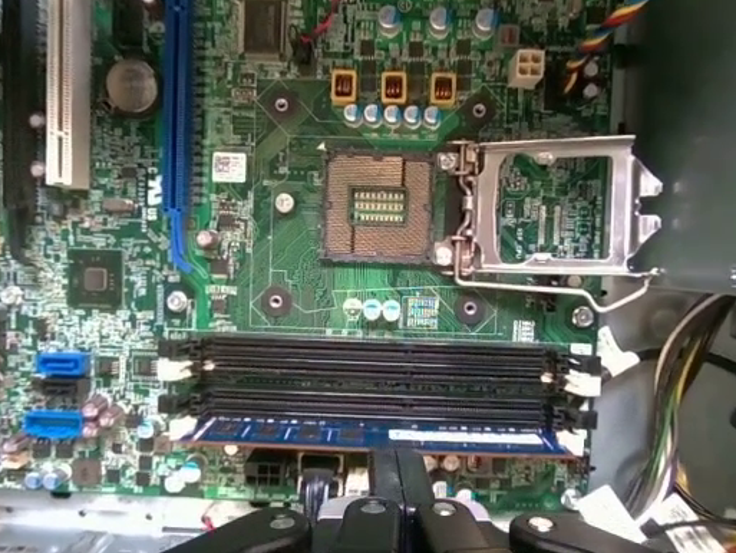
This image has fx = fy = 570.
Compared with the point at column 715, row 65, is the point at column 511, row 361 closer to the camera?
no
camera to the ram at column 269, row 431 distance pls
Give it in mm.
205
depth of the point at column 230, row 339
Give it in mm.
216
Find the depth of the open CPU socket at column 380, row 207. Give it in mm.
218
